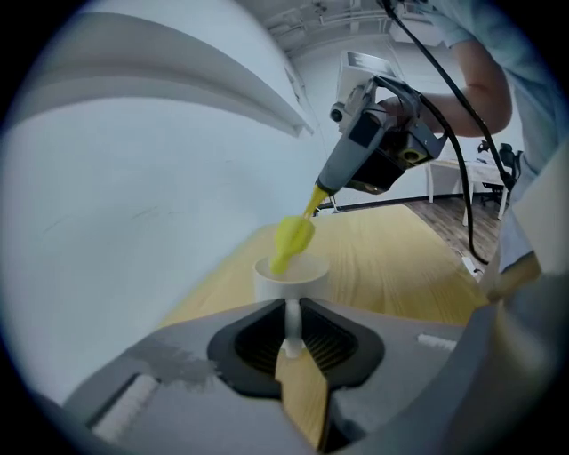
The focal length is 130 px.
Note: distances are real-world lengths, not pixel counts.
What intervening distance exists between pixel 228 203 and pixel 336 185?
467 mm

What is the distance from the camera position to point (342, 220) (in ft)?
1.379

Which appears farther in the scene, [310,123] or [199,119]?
[310,123]

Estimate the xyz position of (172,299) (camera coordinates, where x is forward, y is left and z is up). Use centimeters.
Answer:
(26.2, 29.5, -18.1)

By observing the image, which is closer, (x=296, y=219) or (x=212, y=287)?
(x=296, y=219)

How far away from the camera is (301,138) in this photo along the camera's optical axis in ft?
5.161

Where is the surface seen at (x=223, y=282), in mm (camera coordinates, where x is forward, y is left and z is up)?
(309, 158, -134)

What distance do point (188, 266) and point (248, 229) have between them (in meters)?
0.294

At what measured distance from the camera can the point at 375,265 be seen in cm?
21.0

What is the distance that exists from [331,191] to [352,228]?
278 millimetres

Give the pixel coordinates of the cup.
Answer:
(291, 276)

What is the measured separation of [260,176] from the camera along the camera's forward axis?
70.4cm

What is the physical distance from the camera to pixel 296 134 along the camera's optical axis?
1.445m

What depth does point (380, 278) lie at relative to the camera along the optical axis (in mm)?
181

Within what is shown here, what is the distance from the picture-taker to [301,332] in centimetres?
9.5

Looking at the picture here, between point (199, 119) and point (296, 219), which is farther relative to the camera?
point (199, 119)

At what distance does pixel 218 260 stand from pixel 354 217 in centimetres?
47.6

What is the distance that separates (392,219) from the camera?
31.9cm
